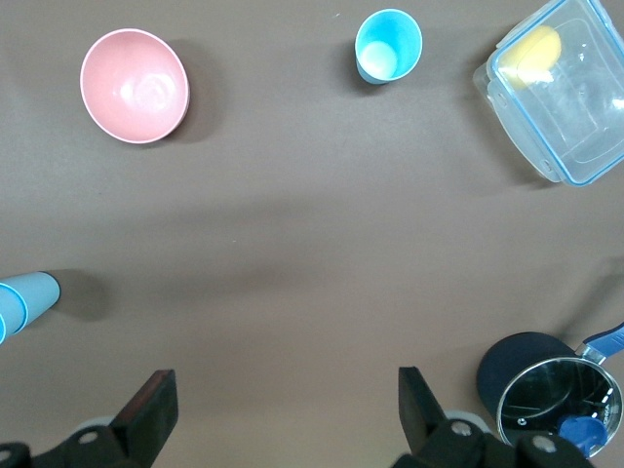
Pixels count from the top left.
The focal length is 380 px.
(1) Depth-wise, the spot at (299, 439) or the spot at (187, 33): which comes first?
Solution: That's the spot at (187, 33).
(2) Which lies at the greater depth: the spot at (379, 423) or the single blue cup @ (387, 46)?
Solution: The spot at (379, 423), it's more distant.
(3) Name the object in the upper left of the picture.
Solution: It is a pink bowl.
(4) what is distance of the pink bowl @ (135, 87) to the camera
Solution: Maybe 0.501m.
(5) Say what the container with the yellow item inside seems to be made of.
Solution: Clear plastic
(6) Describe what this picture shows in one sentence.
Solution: A robot gripper's dark fingers reach in over a grey-brown surface holding a pink bowl, light blue cups, a clear lidded container with something yellow inside, and a dark pot with a glass lid.
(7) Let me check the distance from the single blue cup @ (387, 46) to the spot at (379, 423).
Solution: Roughly 0.572m in a straight line.
